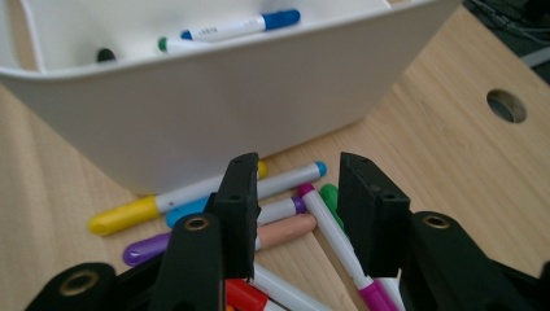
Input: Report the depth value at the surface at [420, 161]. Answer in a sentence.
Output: The depth of the surface at [420, 161] is 10.9 inches.
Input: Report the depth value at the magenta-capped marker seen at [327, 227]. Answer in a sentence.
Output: The depth of the magenta-capped marker seen at [327, 227] is 8.7 inches.
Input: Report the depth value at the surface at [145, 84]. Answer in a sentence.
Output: The depth of the surface at [145, 84] is 4.2 inches.
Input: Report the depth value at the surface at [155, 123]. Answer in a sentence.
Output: The depth of the surface at [155, 123] is 5.2 inches.
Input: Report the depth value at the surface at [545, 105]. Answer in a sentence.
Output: The depth of the surface at [545, 105] is 13.3 inches.
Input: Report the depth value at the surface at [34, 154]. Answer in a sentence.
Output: The depth of the surface at [34, 154] is 8.7 inches.
